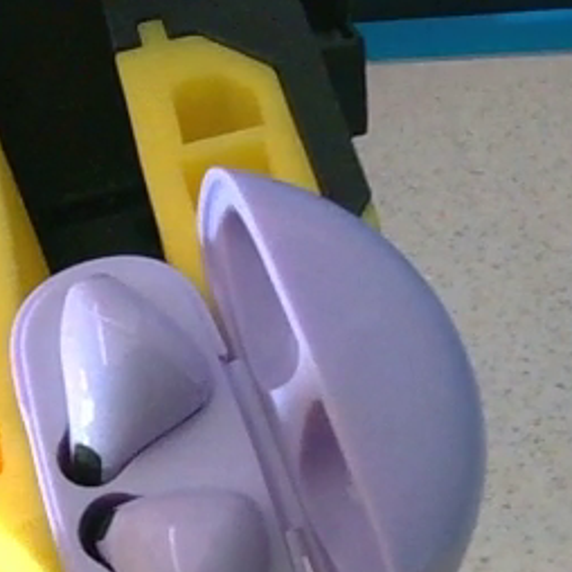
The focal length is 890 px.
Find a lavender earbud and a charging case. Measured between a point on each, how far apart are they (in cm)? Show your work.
Lavender earbud: pixel (188, 555), depth ~ 7.5 cm
Charging case: pixel (341, 419), depth ~ 7.0 cm
Offset across the image ~ 1.8 cm
Depth offset = 7.5 - 7.0 = 0.5 cm
Total distance = sqrt(offset across the image**2 + depth offset**2) = sqrt(1.8**2 + 0.5**2) = 1.9 cm
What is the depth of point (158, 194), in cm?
10.4
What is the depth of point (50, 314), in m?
0.09
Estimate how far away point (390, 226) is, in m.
0.55
